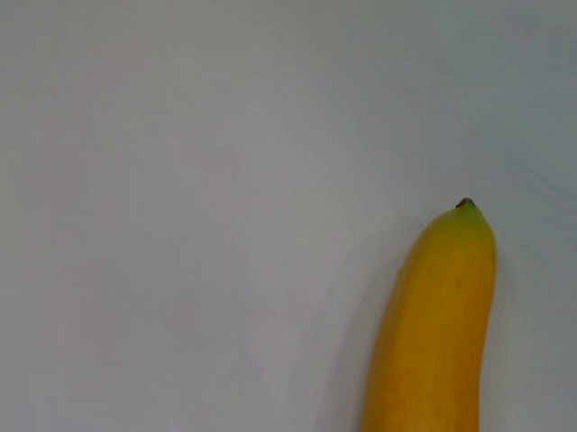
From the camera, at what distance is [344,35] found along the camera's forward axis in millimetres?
363

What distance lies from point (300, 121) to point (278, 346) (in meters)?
0.139

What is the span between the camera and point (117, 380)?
0.778ft

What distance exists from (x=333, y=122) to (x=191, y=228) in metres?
0.107

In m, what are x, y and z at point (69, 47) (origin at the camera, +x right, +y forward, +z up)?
(-0.133, 0.348, 0.108)

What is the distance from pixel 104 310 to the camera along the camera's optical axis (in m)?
0.253

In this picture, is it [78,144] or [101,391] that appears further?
[78,144]

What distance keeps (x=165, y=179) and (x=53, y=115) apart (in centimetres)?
8.1

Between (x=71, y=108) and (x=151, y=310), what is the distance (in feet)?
0.465

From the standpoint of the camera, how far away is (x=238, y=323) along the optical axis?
9.91 inches

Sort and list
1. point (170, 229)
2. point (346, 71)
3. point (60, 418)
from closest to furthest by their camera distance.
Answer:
point (60, 418) < point (170, 229) < point (346, 71)

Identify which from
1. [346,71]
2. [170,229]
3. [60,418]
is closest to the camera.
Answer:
[60,418]

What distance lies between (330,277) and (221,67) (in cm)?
15.8

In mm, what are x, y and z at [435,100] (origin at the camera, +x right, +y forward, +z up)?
(93, 336, 72)

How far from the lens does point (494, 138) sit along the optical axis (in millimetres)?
320

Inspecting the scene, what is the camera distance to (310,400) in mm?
235

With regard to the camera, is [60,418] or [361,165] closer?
[60,418]

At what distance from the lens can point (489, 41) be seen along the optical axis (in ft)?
1.198

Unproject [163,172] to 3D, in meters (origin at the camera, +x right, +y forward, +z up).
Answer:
(-0.065, 0.300, 0.025)

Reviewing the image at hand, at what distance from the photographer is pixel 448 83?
0.344 meters

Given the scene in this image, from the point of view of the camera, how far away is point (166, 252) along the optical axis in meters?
0.272

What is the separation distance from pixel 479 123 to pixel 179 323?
0.680 feet
